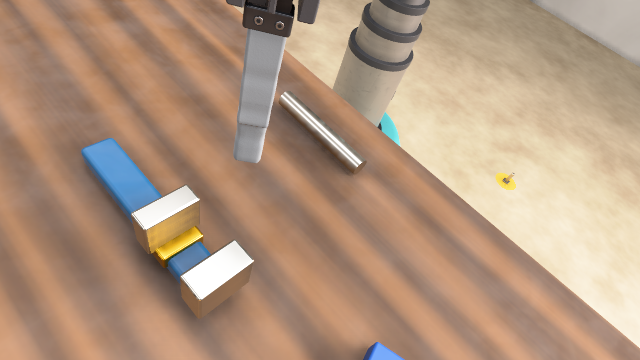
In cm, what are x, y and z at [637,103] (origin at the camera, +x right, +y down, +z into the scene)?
(212.5, -51.2, 254.3)

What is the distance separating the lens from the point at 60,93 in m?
0.338

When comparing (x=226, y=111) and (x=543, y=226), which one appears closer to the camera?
(x=226, y=111)

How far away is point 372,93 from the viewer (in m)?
0.919

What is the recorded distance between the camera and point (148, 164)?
1.036 ft

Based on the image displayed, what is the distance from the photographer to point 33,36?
1.221ft

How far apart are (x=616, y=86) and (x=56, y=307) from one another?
3.333m

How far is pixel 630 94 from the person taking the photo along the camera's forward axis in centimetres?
260.1

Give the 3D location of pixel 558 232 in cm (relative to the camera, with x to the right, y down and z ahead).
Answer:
(101.2, 22.3, 161.2)

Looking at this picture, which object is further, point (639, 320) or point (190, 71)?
point (639, 320)

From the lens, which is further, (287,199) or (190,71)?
(190,71)

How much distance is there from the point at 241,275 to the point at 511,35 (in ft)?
10.009

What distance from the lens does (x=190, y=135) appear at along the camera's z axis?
345mm

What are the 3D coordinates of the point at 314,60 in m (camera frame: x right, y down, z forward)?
(-0.028, -0.608, 1.934)

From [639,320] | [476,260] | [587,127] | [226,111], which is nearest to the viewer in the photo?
[476,260]

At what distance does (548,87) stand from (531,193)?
1.025 meters

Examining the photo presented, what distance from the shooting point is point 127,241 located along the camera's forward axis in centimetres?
27.2

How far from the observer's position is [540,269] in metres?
0.351

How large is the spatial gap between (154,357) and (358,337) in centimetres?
13.5

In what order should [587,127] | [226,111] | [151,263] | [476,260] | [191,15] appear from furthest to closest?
[587,127] → [191,15] → [226,111] → [476,260] → [151,263]

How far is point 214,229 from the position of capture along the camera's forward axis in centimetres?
29.5

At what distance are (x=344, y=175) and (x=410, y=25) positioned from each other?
0.577 m

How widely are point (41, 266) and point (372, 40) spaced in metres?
0.752
